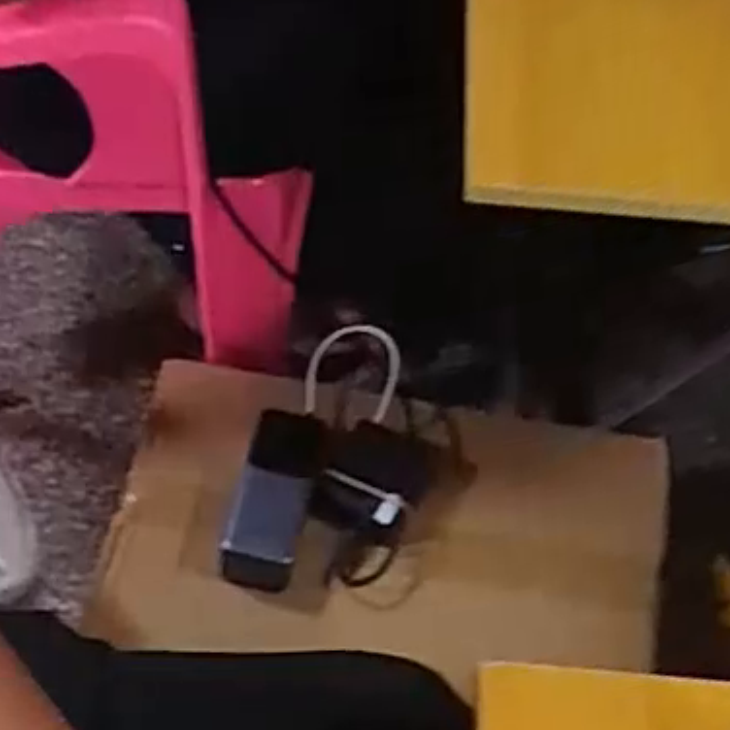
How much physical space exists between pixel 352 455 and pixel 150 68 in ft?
1.045

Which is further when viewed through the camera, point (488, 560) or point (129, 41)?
point (488, 560)

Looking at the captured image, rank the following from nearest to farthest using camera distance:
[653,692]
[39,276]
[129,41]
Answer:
[653,692] < [129,41] < [39,276]

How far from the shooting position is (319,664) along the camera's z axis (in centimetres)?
53.7

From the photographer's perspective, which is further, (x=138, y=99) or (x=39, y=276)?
(x=39, y=276)

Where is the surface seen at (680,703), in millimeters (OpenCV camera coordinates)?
(126, 136, 432)

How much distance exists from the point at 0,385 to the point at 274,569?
0.461 m

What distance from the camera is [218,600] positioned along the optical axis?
2.560 ft

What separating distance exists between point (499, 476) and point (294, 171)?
0.937 feet

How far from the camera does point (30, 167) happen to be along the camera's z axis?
83.3cm

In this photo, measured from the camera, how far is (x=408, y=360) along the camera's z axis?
3.631 feet

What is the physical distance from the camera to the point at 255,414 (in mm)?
842

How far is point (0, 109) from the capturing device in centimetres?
77.5

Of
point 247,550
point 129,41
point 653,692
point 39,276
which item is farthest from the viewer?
point 39,276

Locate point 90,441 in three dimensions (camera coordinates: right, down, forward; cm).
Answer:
(-27.5, 7.8, 106.2)

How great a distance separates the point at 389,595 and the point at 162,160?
13.95 inches

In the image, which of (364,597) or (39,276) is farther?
(39,276)

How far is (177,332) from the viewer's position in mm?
1099

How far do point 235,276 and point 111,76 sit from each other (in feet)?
0.968

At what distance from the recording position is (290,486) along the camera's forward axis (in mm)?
806

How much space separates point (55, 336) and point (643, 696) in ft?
2.765

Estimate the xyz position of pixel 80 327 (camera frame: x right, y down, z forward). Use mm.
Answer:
(-300, -38, 1131)

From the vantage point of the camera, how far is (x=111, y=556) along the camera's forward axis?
0.804 meters
